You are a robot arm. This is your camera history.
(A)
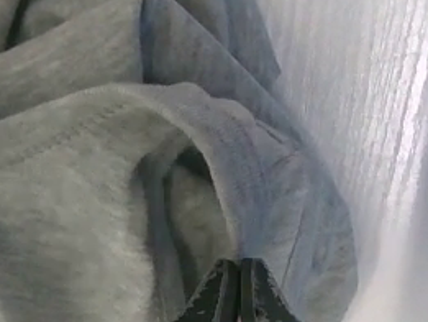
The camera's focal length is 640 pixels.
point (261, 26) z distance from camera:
20.4 cm
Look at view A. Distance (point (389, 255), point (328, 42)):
7.9 cm
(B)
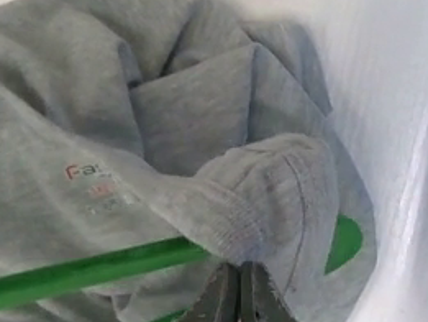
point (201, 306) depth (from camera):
11.2 cm
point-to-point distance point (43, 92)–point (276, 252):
15.0 cm
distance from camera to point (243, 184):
17.2 cm
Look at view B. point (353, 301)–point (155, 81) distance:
14.5 cm
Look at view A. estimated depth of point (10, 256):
17.1 cm
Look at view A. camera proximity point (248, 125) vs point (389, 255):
point (248, 125)
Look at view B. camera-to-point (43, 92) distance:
27.6 cm
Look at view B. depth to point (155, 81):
28.6 cm
